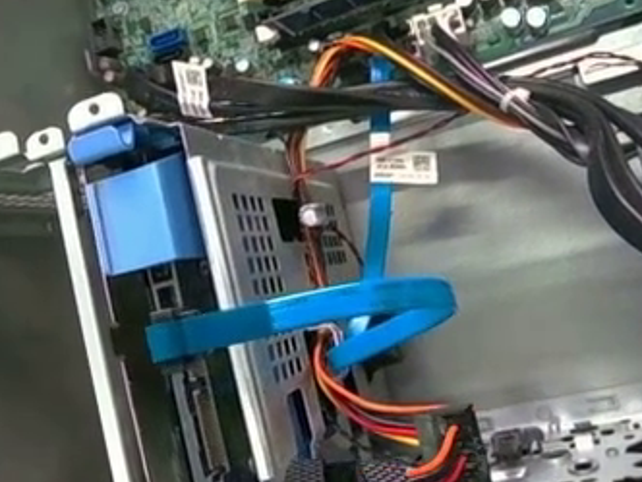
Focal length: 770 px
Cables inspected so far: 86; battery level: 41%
Prompt: Now determine: pixel (569,68) or pixel (244,250), which is farther from the camera?
Response: pixel (569,68)

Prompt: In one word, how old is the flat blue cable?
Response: Unknown

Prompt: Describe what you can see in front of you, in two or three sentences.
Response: This is the inside of what looks like a desktop computer case, with part of a green circuit board along the top. On the left is a perforated metal bracket with blue plastic parts, and a flat blue cable loops out from it. Black, orange, yellow and red wires run across the bare metal interior.

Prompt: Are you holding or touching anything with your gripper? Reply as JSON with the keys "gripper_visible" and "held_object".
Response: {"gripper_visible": false, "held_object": null}

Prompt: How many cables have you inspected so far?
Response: 86 cables

Prompt: Please tell me the depth of pixel (16,477) as seen from the camera.
Response: 23.9 centimetres

Prompt: How far does the camera sit from the point near (198,421)?
Response: 20.4 centimetres

